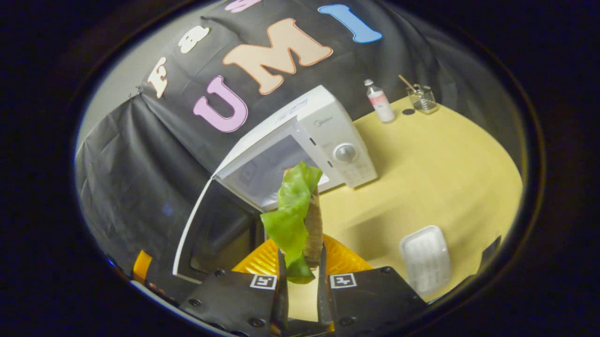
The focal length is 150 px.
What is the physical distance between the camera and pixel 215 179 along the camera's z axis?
1.299ft

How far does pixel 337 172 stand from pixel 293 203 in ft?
0.92

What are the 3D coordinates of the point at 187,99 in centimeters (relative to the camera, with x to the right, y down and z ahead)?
(-57.9, -41.3, 50.4)

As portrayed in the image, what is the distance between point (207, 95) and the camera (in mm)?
508

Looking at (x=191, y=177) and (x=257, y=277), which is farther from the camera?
(x=191, y=177)

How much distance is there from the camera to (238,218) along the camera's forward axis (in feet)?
1.30

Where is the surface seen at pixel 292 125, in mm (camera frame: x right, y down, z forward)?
(-18, -104, 286)

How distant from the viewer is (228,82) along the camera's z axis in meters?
0.47

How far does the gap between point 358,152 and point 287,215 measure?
244 mm

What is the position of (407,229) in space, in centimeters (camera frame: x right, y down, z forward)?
(21.2, 13.1, 22.5)

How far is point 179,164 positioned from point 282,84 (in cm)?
78.4

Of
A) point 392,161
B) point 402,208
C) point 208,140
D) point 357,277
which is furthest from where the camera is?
point 208,140

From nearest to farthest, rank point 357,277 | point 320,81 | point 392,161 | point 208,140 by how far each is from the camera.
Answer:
point 357,277
point 392,161
point 320,81
point 208,140

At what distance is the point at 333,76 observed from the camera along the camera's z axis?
0.46 metres

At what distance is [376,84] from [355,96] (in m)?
0.12

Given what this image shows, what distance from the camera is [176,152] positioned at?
65.0cm

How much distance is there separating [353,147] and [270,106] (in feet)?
1.46

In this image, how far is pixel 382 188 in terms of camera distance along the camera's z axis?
32.9cm

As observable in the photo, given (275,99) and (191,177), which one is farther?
(191,177)

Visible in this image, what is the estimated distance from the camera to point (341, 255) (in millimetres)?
94

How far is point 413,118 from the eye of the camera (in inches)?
16.14

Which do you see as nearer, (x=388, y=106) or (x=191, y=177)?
(x=388, y=106)

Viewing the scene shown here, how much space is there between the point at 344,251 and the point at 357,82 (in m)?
0.62
